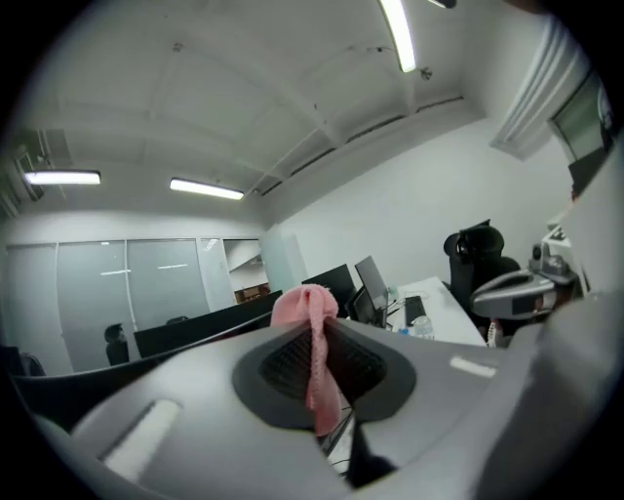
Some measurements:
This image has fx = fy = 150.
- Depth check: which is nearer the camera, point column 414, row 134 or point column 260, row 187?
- point column 414, row 134
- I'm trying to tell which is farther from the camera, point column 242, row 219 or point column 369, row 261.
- point column 242, row 219
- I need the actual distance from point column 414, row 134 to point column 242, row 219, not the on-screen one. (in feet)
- 12 ft
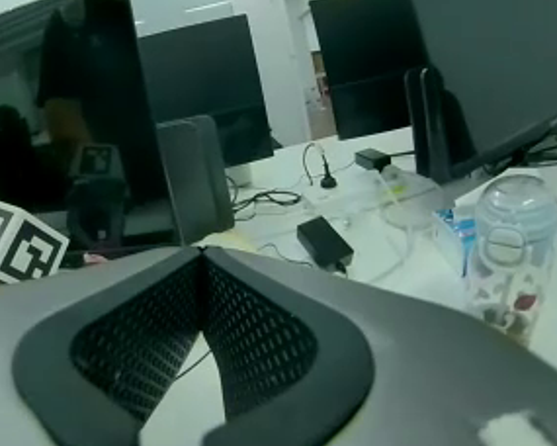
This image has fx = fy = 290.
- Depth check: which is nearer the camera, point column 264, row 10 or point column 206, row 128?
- point column 206, row 128
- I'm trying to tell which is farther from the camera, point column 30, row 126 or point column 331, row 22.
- point column 331, row 22
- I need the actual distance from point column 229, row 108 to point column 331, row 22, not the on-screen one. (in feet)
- 1 ft
